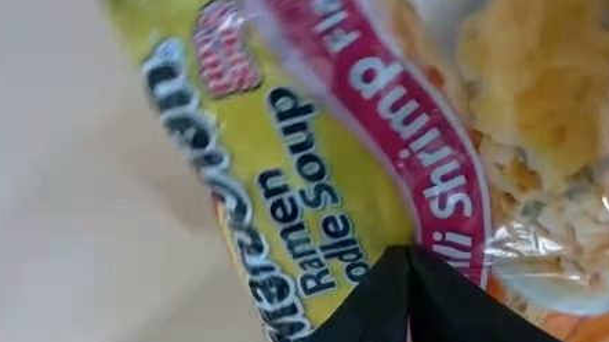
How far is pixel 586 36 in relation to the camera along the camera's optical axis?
0.093m

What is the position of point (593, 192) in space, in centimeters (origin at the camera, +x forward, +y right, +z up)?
(9.9, 6.9, -0.5)

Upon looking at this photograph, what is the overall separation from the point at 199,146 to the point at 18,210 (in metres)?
0.080

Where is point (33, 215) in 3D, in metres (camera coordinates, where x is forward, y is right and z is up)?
(0.150, -0.083, -0.014)

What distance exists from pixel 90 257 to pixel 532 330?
137 mm

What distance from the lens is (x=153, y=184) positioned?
0.137 meters

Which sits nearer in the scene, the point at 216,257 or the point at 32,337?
the point at 216,257

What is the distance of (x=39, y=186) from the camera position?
145 millimetres

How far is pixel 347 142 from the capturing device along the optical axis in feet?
0.338

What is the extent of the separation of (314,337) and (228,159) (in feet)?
0.176

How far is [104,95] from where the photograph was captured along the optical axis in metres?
0.129

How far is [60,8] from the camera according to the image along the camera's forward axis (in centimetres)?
12.2

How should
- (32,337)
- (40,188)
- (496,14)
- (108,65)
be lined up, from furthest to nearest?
(32,337) > (40,188) > (108,65) > (496,14)

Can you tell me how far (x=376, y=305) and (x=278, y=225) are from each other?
0.135 ft

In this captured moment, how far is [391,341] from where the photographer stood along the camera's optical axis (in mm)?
60

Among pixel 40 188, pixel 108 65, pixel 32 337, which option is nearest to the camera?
pixel 108 65

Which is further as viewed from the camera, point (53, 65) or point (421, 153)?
point (53, 65)

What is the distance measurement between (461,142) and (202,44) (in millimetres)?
63

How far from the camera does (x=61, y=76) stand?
0.424 feet

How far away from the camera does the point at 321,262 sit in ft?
0.356

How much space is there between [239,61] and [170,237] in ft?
0.218

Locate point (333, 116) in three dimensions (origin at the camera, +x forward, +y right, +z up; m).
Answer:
(0.102, 0.007, 0.012)

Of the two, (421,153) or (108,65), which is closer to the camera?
(421,153)
